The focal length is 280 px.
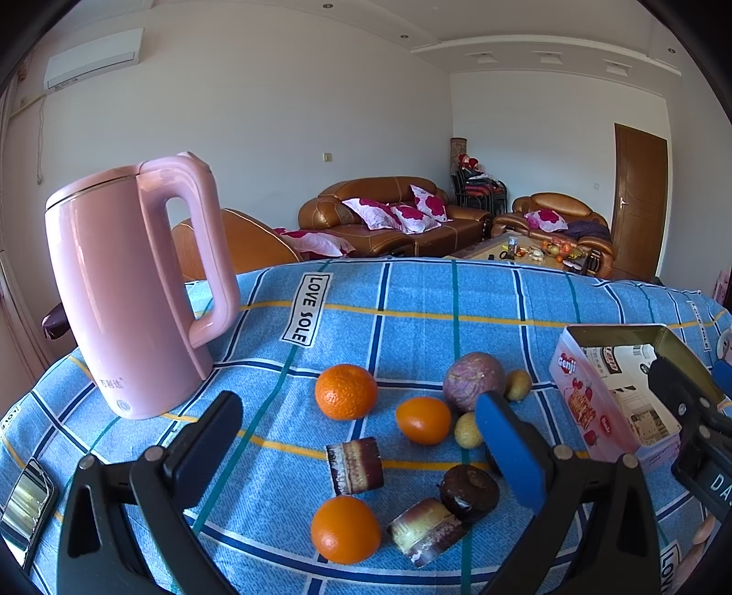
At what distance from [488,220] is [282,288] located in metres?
3.390

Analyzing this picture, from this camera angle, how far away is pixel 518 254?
1543 mm

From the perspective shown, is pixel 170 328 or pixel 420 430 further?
pixel 170 328

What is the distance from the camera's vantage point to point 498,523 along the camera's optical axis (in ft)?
0.371

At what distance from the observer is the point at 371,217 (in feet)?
6.900

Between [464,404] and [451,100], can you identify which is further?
[451,100]

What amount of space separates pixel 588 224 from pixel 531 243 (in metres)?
1.560

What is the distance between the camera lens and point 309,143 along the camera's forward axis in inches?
85.99

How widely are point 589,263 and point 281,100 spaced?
339.3 centimetres

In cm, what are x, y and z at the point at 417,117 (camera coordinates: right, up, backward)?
(78.7, 258.3, -299.4)

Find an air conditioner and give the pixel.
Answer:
(93, 57)

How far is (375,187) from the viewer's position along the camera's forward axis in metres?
2.566

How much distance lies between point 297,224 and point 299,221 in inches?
2.02

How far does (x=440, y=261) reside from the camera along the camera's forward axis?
32.0 cm

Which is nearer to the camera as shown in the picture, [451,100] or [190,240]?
[190,240]

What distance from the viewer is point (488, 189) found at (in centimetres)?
315.6

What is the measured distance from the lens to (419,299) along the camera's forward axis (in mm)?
292

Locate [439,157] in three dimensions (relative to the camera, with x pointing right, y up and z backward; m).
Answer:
(1.193, 2.275, -3.530)
